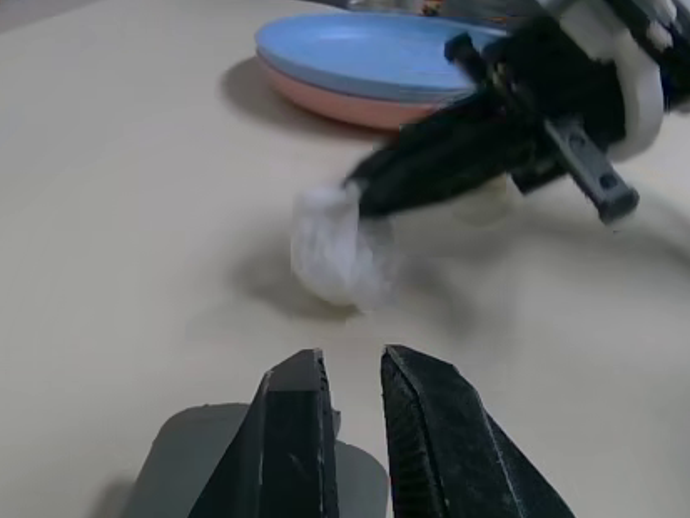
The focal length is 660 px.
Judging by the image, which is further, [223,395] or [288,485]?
[223,395]

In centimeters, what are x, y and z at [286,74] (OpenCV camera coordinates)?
(-3.6, -11.5, 41.7)

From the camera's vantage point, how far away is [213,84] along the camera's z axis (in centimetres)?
46.1

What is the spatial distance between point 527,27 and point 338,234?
0.11m

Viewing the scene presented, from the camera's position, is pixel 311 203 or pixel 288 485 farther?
pixel 311 203

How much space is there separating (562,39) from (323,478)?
0.744 ft

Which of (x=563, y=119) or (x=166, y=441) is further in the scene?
(x=563, y=119)

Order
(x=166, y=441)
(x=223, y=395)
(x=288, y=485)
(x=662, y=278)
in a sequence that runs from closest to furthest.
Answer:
(x=288, y=485) < (x=166, y=441) < (x=223, y=395) < (x=662, y=278)

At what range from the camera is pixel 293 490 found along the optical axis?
6.3 centimetres

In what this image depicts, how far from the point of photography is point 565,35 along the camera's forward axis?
0.25 m

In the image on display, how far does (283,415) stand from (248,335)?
17.1 cm

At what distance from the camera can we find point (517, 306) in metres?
0.27

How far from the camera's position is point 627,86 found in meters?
0.24

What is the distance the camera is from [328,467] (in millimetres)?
67

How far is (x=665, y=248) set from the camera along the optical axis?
1.040 feet

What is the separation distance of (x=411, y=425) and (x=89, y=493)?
0.14m

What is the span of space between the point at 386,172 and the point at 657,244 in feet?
0.47

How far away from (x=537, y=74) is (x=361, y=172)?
74mm

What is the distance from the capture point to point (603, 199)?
0.761 feet

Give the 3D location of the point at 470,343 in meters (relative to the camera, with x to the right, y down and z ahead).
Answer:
(0.047, 0.032, 0.246)

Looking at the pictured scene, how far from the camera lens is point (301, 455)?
6.7cm

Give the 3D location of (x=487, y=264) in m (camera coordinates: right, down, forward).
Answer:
(0.062, 0.003, 0.292)

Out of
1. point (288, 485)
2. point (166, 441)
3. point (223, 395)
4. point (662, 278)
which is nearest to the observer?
point (288, 485)
